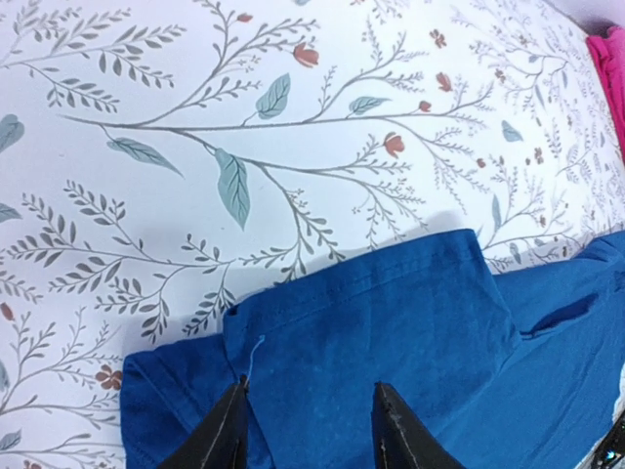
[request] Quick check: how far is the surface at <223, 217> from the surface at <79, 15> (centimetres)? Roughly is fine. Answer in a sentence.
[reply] The distance of the surface at <223, 217> from the surface at <79, 15> is about 15cm.
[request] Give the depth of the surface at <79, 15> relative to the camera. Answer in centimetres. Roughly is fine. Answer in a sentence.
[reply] From the viewpoint of this photo, the surface at <79, 15> is 13cm away.
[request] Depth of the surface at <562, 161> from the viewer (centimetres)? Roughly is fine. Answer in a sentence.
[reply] Seen from the camera, the surface at <562, 161> lies at a depth of 27cm.
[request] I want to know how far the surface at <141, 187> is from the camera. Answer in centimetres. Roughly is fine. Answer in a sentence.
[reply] The camera's distance to the surface at <141, 187> comes out to 14cm.
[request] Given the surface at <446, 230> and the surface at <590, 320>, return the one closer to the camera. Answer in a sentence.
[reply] Out of the surface at <446, 230> and the surface at <590, 320>, closest to the camera is the surface at <446, 230>.
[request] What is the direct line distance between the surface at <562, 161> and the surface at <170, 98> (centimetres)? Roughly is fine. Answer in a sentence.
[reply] The straight-line distance between the surface at <562, 161> and the surface at <170, 98> is 35cm.
